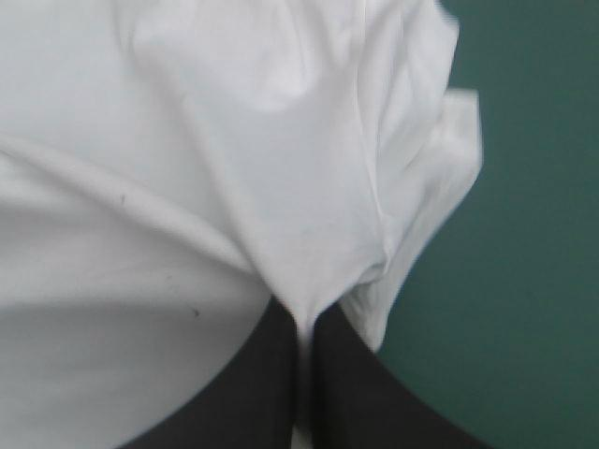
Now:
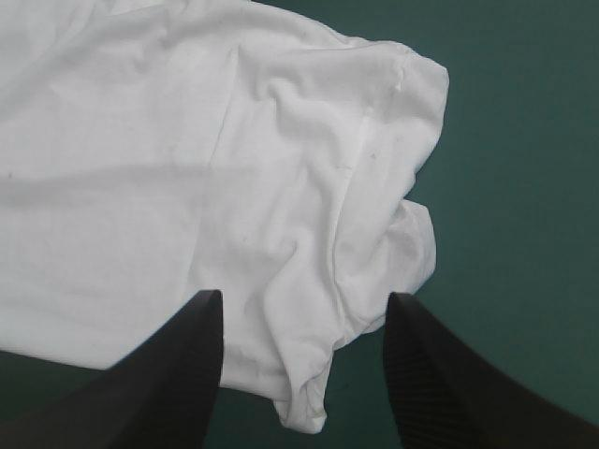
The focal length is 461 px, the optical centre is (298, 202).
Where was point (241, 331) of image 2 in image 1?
out of view
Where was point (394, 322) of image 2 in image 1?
on the gripper
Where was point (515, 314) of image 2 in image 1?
out of view
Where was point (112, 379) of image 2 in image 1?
on the gripper
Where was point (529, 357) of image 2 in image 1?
out of view
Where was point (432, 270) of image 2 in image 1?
out of view
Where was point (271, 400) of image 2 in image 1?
out of view
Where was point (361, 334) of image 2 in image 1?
out of view
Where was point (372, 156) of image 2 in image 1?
hidden
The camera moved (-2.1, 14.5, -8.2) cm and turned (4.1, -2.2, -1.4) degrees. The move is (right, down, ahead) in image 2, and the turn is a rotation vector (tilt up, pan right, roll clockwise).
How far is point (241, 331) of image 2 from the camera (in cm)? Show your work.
Same point in image 1: out of view, so can't triangulate
Depth by eye ≈ 34.9 cm
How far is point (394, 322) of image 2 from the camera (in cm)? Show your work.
Same point in image 1: it moves with the camera, so can't triangulate
Depth by eye ≈ 10.9 cm
